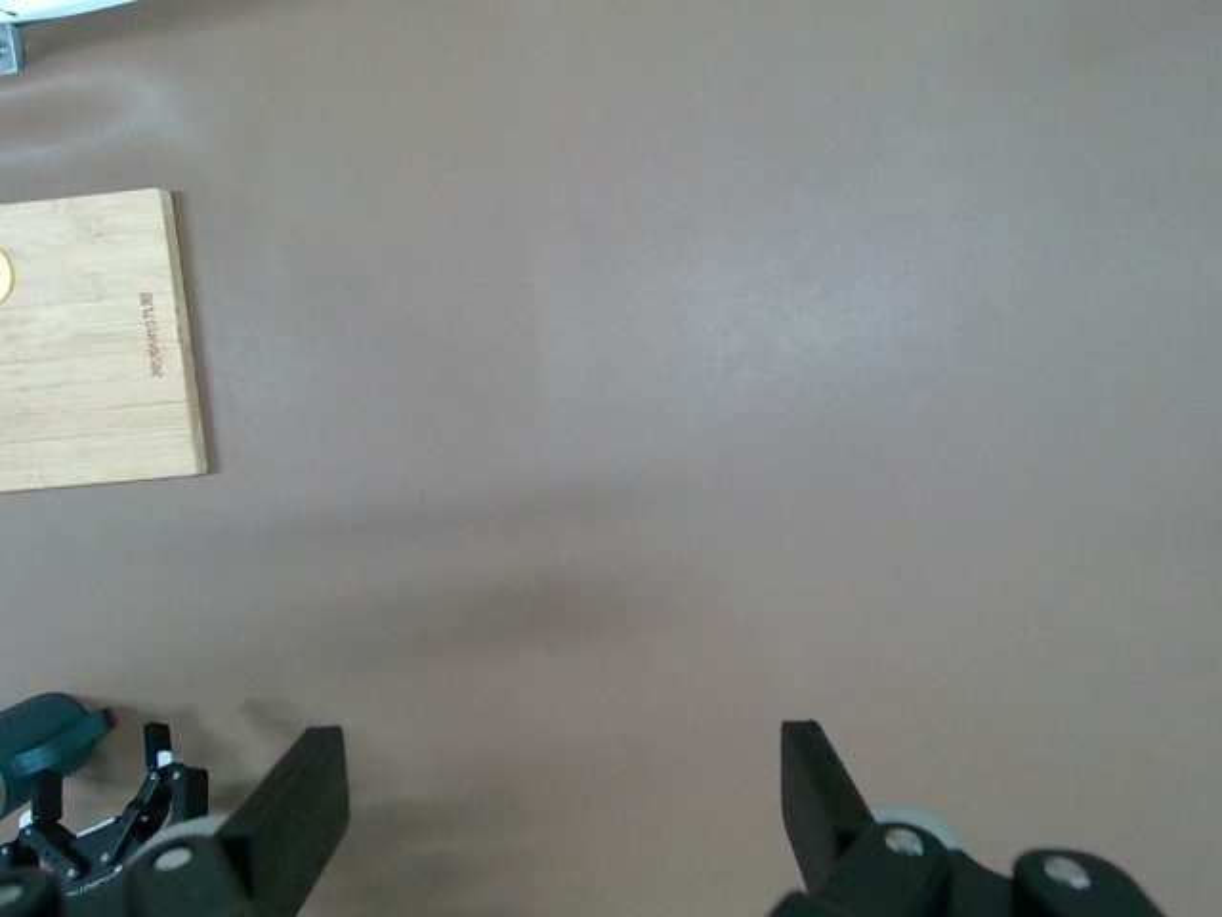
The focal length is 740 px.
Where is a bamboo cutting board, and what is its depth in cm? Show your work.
Pixel: (100, 400)
Opposite edges: (79, 197), (104, 483)
Size in the image = sqrt((104 - 79)**2 + (483 - 197)**2) = 287 px
True size ~ 23.4 cm
Depth = focal length * true size / size in the image = 740 * 23.4 / 287 = 60.3 cm
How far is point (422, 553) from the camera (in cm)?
62.7
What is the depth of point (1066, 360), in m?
0.575
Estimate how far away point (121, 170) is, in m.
0.609
